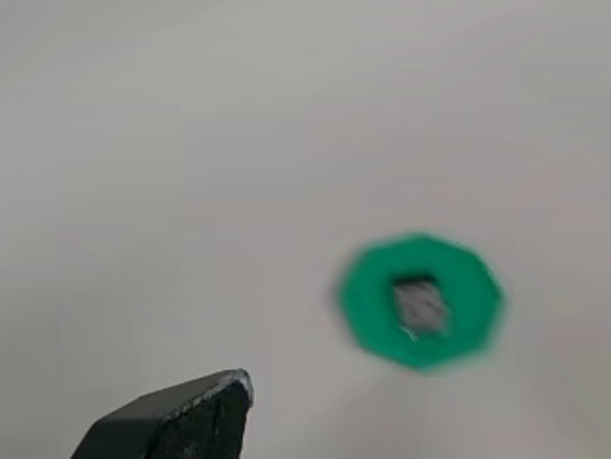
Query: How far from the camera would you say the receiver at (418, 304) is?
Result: Roughly 21.6 centimeters.
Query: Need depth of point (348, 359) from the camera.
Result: 20.5 centimeters, roughly.
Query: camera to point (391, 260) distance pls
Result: Around 22.8 centimeters.
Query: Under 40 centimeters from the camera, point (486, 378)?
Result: Yes
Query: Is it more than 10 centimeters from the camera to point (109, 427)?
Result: No
